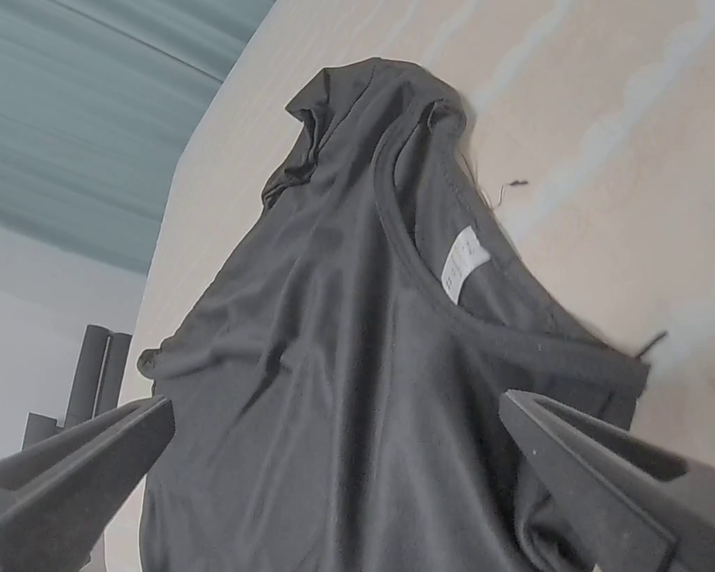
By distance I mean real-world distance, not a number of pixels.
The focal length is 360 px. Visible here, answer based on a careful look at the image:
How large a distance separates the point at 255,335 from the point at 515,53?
27.6cm

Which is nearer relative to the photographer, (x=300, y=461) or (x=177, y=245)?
(x=300, y=461)

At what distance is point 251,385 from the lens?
274mm

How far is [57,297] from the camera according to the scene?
1.85 metres

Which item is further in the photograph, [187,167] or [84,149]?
[84,149]

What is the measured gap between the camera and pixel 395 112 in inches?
8.77

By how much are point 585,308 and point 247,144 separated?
0.52 meters

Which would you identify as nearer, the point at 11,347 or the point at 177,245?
the point at 177,245

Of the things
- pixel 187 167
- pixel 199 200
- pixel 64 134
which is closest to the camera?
pixel 199 200

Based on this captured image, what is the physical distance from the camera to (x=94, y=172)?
1596 mm

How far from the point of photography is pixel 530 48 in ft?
0.51

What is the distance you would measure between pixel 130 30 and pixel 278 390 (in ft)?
5.31

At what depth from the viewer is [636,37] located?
11.2 centimetres

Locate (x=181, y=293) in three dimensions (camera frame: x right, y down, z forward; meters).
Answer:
(-0.287, 0.019, 0.554)

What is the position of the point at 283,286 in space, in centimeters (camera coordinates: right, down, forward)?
(-5.4, 0.1, 26.1)

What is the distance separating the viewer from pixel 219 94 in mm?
1015

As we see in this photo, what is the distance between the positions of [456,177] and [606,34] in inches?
4.06

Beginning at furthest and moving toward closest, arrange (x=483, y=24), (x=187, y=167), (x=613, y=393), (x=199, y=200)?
(x=187, y=167) > (x=199, y=200) > (x=483, y=24) > (x=613, y=393)

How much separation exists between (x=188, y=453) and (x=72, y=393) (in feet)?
6.81

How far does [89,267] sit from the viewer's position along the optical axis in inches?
81.79

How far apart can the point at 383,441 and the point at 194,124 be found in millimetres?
1771

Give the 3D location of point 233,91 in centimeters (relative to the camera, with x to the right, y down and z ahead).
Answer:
(-32.8, -50.8, 82.4)

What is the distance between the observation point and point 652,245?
0.10 m
